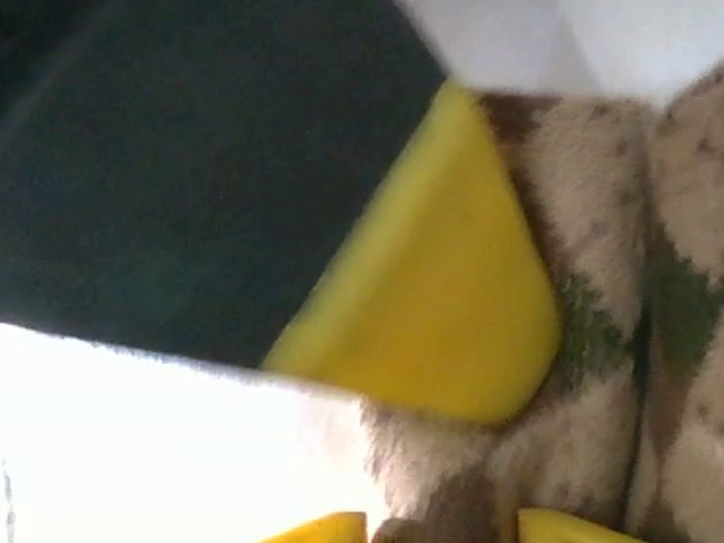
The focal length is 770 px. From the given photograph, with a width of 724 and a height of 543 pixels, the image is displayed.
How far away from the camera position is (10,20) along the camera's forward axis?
0.228 ft

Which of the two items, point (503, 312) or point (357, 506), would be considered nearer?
point (503, 312)

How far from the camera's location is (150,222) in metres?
0.069

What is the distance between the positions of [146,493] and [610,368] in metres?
0.130

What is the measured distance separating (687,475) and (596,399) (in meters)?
0.014

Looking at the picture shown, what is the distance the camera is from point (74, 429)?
0.216m

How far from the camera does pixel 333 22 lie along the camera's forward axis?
7.3 centimetres

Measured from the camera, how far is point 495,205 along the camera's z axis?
83 millimetres

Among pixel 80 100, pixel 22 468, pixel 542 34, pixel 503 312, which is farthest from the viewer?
pixel 22 468

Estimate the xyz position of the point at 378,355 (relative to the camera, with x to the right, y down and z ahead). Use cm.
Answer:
(0.2, 0.9, 7.9)

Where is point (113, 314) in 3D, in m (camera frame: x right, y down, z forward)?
(-0.021, 0.004, 0.068)

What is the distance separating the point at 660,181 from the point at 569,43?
0.130ft

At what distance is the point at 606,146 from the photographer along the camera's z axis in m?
0.095

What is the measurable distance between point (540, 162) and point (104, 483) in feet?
0.497

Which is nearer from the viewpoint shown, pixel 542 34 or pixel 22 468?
pixel 542 34

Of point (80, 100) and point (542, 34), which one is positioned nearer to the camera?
point (80, 100)

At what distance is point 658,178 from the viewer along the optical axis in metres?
0.088

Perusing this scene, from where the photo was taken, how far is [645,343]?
93 mm

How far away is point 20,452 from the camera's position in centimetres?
24.0

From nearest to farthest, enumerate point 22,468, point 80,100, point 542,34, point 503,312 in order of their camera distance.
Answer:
point 80,100 < point 503,312 < point 542,34 < point 22,468

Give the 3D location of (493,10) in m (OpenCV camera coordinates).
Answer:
(0.023, -0.045, 0.130)

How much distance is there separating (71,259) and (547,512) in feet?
0.192

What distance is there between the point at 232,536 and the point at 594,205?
0.348 ft
